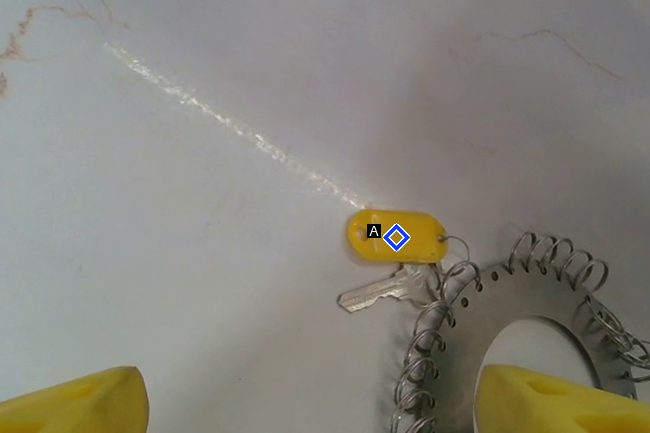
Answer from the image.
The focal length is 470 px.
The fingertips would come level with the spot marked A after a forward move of 10.1 centimetres.
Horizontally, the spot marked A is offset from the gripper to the right.
